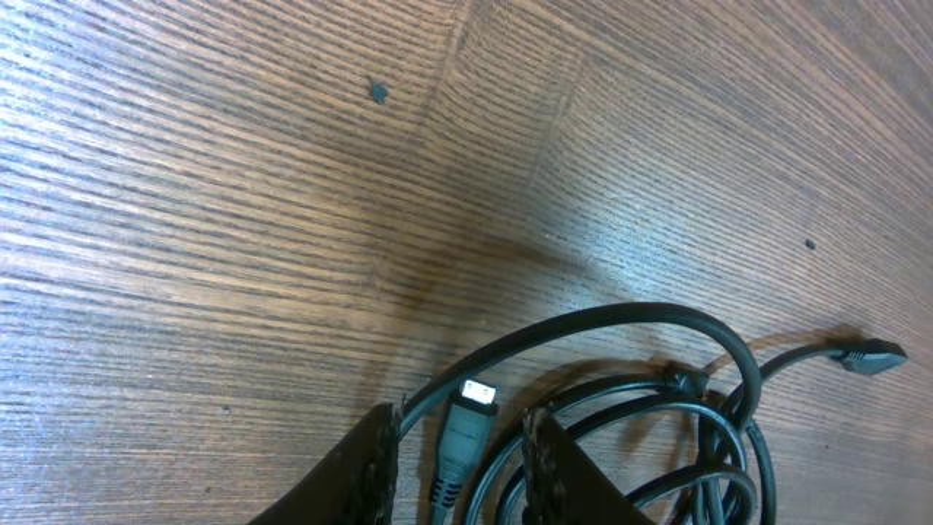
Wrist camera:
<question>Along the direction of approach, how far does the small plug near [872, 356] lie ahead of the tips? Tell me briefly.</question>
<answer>12.3 centimetres more.</answer>
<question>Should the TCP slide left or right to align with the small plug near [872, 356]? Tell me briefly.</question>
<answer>Right.</answer>
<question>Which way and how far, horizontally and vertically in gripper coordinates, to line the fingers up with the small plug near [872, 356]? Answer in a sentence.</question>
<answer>It's 20.6 centimetres to the right and 7.5 centimetres down in the gripper's frame.</answer>
